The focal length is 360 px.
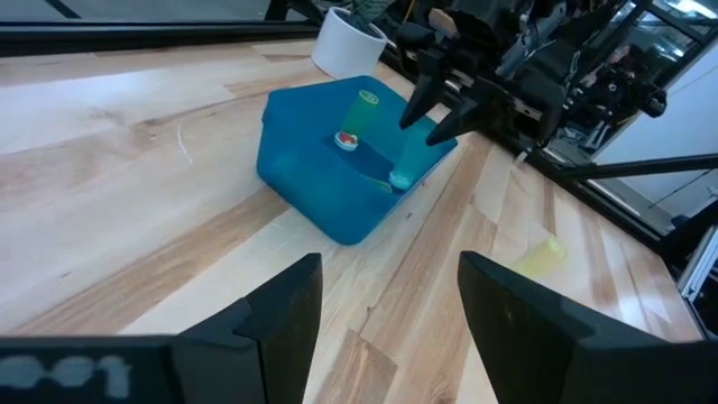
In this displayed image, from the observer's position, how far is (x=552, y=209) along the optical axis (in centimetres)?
57.0

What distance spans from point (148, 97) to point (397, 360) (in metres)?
0.290

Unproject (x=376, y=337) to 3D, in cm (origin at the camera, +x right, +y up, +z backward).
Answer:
(1.0, -8.8, -24.2)

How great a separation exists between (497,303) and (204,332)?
0.197 ft

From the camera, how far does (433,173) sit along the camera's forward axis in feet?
1.512

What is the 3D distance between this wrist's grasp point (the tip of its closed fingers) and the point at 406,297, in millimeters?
182

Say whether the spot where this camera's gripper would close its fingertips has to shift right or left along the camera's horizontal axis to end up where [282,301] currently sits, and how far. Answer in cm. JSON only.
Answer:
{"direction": "left", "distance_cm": 2.6}

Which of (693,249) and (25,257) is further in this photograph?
(693,249)

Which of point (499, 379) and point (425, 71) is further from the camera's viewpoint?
point (425, 71)

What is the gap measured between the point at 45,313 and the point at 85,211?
65 mm

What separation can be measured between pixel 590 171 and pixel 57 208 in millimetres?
764

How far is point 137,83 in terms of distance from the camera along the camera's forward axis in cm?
31.3

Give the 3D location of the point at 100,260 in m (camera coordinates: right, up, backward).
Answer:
(-0.141, -0.030, -0.193)

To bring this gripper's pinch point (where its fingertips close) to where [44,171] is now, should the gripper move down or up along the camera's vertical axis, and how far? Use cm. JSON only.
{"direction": "up", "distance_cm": 4.0}

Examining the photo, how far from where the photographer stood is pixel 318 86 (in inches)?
12.60

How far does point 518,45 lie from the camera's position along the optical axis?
0.337 meters

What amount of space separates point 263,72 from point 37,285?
33.7cm

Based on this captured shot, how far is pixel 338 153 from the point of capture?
38.9 centimetres

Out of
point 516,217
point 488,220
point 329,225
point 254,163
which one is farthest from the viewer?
point 516,217

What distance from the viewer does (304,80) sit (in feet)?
1.584

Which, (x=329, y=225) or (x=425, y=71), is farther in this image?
(x=425, y=71)

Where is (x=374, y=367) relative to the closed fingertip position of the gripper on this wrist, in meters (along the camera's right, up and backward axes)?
(-0.003, -0.081, -0.115)

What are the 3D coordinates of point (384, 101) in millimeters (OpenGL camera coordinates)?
(25, 117, -409)

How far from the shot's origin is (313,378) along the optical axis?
0.202 m

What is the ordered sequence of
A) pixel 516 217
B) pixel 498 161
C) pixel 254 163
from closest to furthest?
pixel 254 163, pixel 516 217, pixel 498 161

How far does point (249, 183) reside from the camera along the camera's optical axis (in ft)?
0.955

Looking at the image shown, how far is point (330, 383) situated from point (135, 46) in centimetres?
35.9
